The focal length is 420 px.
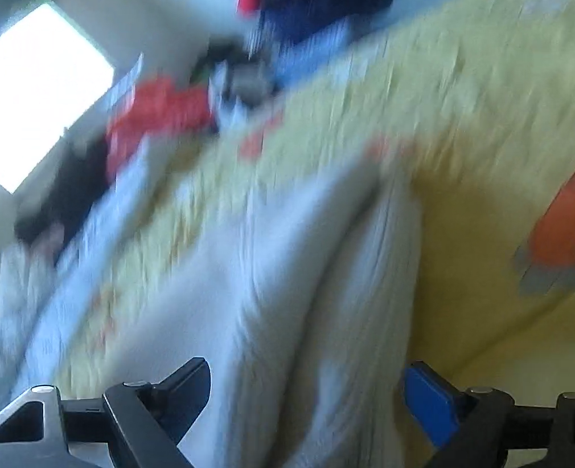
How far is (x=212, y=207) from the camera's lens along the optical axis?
598 millimetres

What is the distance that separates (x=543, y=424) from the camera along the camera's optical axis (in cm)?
7.0

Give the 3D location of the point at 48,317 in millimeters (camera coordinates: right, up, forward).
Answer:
(-459, -151, 707)

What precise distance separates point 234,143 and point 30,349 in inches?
21.88

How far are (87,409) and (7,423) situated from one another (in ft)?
0.07

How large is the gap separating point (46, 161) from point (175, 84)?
1.52 meters

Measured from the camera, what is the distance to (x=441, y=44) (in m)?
0.44

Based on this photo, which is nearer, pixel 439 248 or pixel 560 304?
pixel 560 304

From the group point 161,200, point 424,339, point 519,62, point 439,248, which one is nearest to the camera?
point 424,339

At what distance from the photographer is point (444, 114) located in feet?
1.13

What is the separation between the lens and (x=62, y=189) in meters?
1.16

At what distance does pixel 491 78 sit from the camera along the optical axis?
1.076 ft

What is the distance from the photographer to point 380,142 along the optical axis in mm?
393

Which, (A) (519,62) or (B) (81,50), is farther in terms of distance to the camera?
(B) (81,50)

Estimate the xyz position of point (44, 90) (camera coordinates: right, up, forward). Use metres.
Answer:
(-1.470, 0.888, 2.160)

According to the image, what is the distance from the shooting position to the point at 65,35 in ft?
7.45

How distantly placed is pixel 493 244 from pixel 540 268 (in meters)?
0.04
